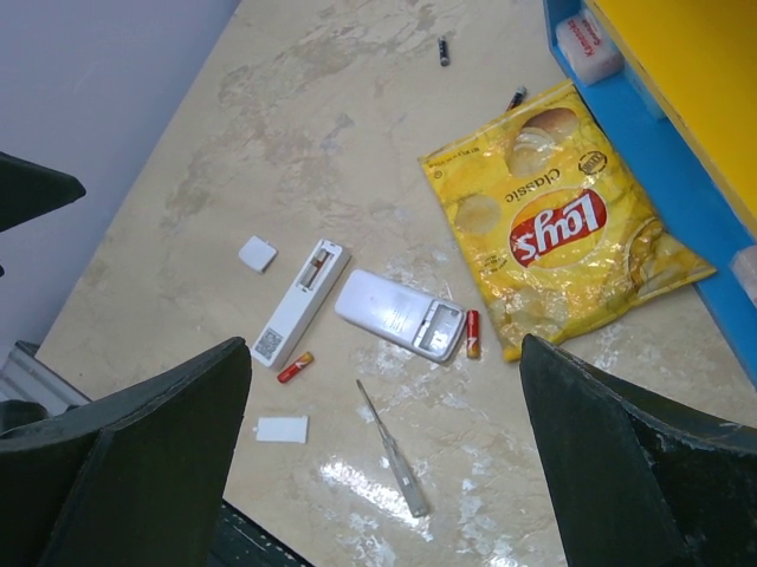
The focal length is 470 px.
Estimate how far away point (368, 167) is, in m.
0.55
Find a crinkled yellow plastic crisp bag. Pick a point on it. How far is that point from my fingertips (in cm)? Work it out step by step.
Where the fingertips would meet: pixel (383, 346), depth ~ 14.9 cm
Crinkled yellow plastic crisp bag: pixel (565, 245), depth ~ 39.7 cm
Forward = object depth - fingertip depth = 39.7 - 14.9 = 24.8 cm
Right of the fingertips ~ 15.4 cm
Down from the fingertips ~ -5.7 cm
Straight-line distance = sqrt(forward**2 + right**2 + down**2) = sqrt(24.8**2 + 15.4**2 + (-5.7)**2) = 29.7 cm
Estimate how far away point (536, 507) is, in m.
0.36
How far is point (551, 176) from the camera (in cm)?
43.1
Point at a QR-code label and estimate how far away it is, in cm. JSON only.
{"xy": [272, 339], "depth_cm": 49.2}
